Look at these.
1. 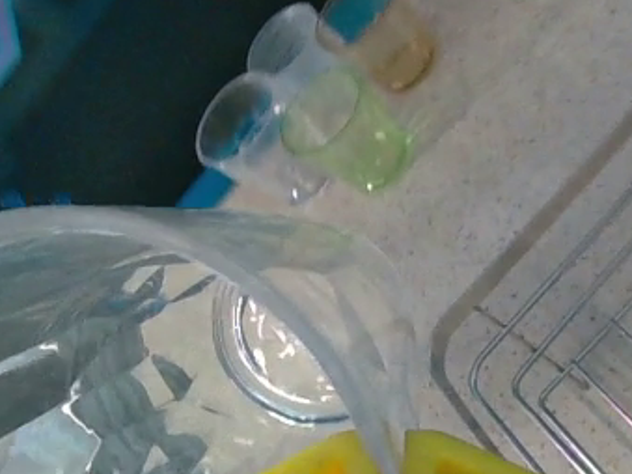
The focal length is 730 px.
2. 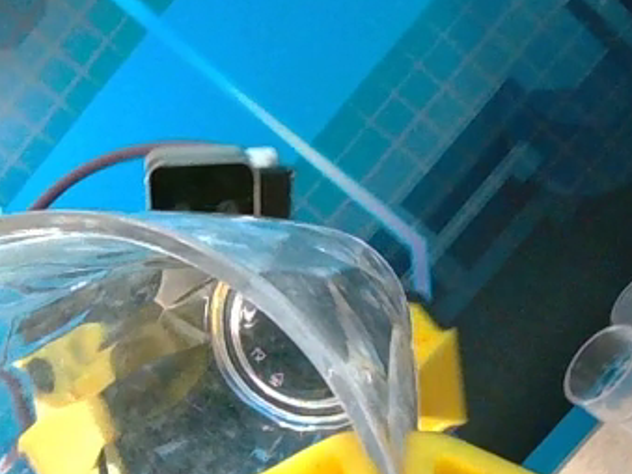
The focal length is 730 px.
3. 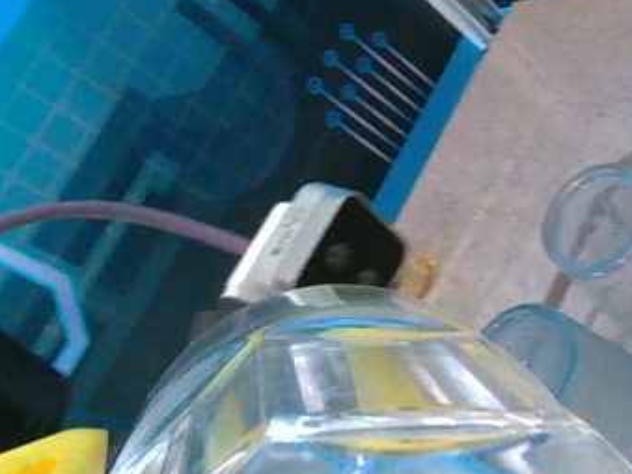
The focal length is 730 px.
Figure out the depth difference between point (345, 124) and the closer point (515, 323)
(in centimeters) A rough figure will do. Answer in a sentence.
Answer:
The front-to-back separation from point (515, 323) back to point (345, 124) is 48 cm.
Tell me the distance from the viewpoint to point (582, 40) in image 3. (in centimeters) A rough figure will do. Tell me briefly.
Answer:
The depth at point (582, 40) in image 3 is 68 cm.
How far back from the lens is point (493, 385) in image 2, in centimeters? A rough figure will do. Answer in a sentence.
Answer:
The range from the camera to point (493, 385) in image 2 is 80 cm.
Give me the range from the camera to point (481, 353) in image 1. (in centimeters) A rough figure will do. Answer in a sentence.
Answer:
Point (481, 353) in image 1 lies at roughly 44 cm from the camera.
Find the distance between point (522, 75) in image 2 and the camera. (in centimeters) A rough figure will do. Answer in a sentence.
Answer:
The range from the camera to point (522, 75) in image 2 is 73 cm.
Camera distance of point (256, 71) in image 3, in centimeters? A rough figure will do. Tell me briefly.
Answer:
Point (256, 71) in image 3 is at a depth of 77 cm.
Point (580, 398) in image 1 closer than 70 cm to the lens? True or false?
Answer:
true
